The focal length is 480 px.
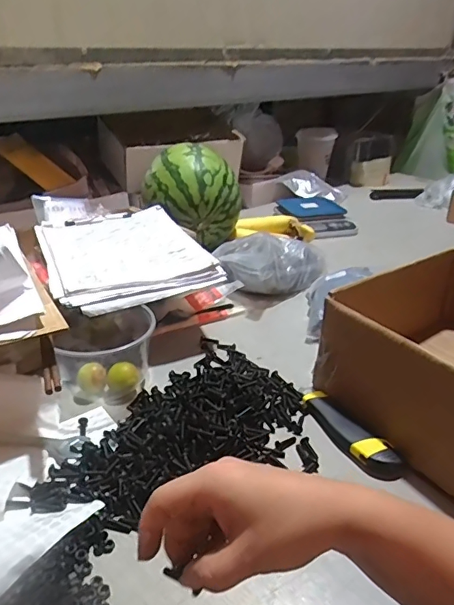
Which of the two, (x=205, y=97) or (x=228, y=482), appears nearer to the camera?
(x=228, y=482)

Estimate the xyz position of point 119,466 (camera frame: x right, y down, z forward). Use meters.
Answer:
(-0.107, 0.164, 0.465)

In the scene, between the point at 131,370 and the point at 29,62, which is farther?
the point at 29,62

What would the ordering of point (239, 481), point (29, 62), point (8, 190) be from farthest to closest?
point (8, 190) > point (29, 62) > point (239, 481)

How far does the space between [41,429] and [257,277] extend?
0.398 meters

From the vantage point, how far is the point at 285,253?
2.740 feet

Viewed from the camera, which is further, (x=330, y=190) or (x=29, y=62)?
(x=330, y=190)

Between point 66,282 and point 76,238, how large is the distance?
164mm

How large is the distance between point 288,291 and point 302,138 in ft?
2.401

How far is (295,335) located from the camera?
72.4 centimetres

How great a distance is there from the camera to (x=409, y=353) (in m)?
0.461

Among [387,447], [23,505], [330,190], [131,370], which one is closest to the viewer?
[23,505]

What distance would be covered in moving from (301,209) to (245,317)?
490 millimetres

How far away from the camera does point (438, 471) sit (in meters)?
0.447

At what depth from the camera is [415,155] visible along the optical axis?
5.519ft

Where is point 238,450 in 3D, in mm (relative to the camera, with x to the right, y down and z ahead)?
(12, 154, 489)

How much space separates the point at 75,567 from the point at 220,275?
1.312ft

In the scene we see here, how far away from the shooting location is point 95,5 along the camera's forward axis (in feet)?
2.964

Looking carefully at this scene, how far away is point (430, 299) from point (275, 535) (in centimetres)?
50.8

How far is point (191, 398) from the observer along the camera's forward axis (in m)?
0.551

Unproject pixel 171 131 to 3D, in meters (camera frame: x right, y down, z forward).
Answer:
(-0.135, -0.404, 1.201)

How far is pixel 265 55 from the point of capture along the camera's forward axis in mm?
1133

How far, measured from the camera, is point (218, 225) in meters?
0.917
